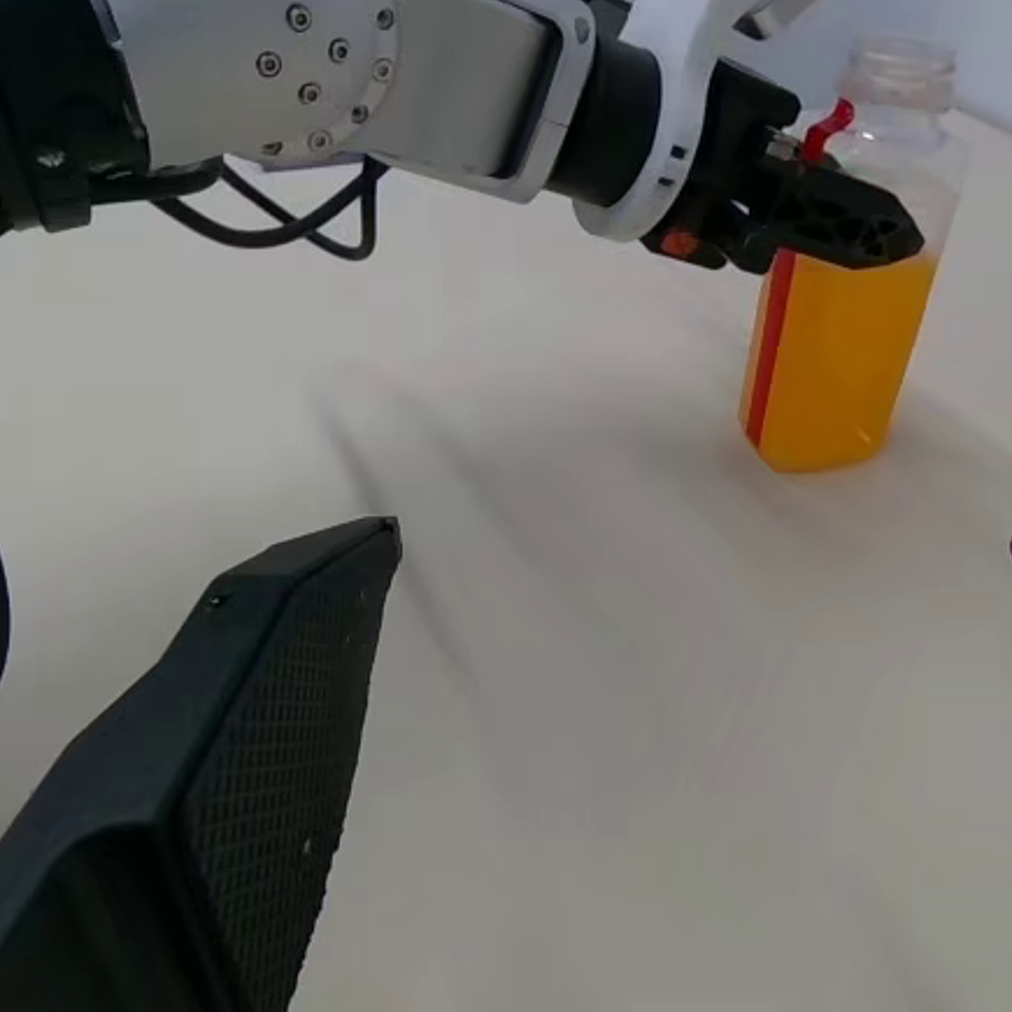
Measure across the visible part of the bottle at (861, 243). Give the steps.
Physical span ≈ 16.2 cm
Endpoints: (792, 472), (922, 42)
Span in the image = √((922 - 792)² + (472 - 42)²) = 449 px
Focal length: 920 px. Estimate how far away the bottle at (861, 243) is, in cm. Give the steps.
Distance = focal length · physical span / span in the image = 920 · 16.2 / 449 = 33.2 cm
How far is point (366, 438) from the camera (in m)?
0.372
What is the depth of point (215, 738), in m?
0.061
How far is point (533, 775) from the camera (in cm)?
25.2
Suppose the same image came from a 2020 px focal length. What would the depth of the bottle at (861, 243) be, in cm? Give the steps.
Distance = focal length · physical span / span in the image = 2020 · 16.2 / 449 = 72.9 cm
